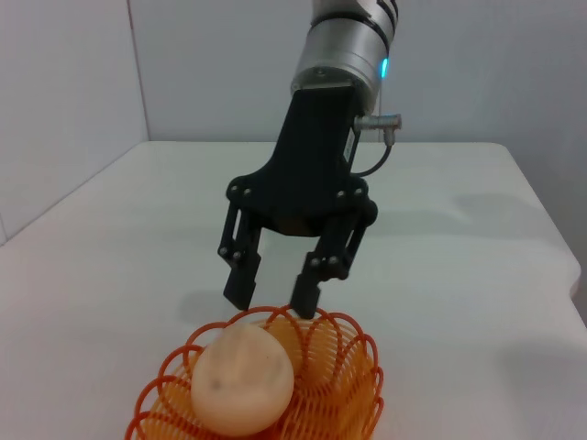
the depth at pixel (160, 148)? Around 35.9 inches
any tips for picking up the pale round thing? Grip gently, it may be soft.
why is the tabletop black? It isn't, the tabletop is white.
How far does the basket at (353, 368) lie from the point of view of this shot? Around 14.7 inches
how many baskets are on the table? There is one basket.
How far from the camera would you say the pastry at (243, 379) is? Around 12.8 inches
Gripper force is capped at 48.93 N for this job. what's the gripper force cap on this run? The gripper force is capped at 48.93 N.
